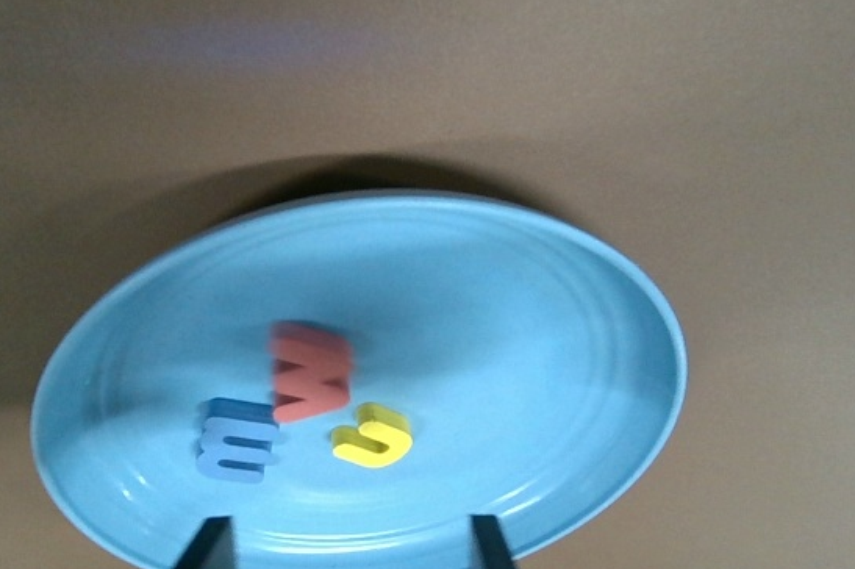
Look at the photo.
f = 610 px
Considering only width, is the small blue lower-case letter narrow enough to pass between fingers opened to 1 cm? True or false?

False

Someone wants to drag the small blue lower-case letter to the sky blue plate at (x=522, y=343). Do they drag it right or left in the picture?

right

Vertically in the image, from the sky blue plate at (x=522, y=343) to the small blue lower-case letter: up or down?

down

